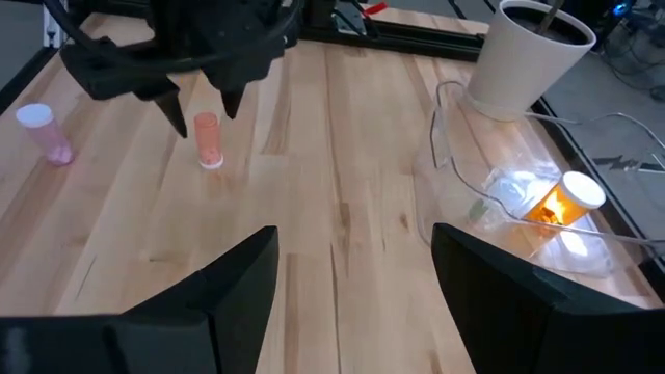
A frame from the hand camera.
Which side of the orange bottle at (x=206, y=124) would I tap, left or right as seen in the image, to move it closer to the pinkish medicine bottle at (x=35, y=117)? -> right
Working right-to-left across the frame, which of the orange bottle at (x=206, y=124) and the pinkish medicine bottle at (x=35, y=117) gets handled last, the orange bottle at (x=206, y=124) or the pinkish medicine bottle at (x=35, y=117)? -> the pinkish medicine bottle
